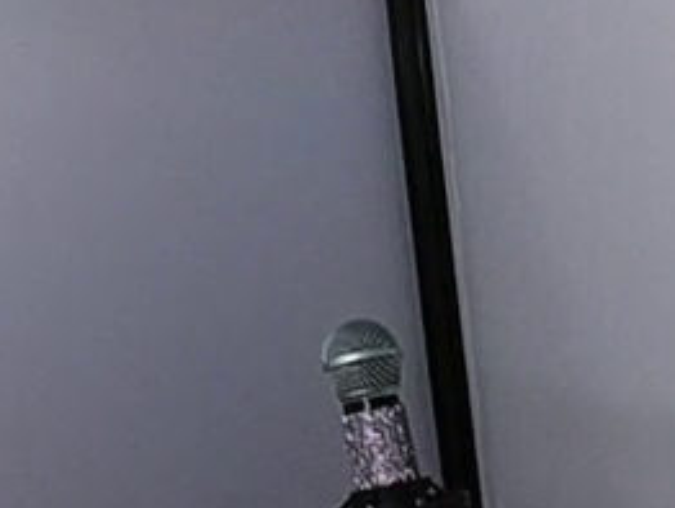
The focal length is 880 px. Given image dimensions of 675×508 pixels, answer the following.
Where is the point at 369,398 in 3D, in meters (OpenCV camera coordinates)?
(0.019, 0.088, 0.533)

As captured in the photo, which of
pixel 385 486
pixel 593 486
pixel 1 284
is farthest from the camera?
pixel 593 486

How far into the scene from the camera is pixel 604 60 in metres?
0.698

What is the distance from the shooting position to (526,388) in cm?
84.5

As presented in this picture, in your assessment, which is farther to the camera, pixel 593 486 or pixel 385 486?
pixel 593 486

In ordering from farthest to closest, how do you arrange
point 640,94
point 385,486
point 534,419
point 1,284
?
point 534,419, point 1,284, point 640,94, point 385,486

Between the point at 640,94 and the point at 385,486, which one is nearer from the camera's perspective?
the point at 385,486

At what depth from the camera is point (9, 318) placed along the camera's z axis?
0.725 metres

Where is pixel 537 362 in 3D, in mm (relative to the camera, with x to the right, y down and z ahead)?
(192, 104, 829)

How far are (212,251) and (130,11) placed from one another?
0.764 feet

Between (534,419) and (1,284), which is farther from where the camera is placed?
(534,419)

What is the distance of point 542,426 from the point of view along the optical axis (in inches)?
32.82

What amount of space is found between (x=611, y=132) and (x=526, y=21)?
14.1 centimetres

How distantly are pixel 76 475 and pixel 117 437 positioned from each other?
5.2cm

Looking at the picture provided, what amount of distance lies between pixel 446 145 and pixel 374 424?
0.439 meters

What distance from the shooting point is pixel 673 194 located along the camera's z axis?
655mm

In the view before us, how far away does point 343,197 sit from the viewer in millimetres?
887

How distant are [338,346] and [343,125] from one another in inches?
15.28

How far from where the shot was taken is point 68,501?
746 millimetres

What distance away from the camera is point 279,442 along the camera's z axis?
853 millimetres

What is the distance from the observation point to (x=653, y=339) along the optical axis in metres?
0.693

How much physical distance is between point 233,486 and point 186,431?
73 millimetres

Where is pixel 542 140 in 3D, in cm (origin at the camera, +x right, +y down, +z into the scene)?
(18.2, -10.3, 77.6)
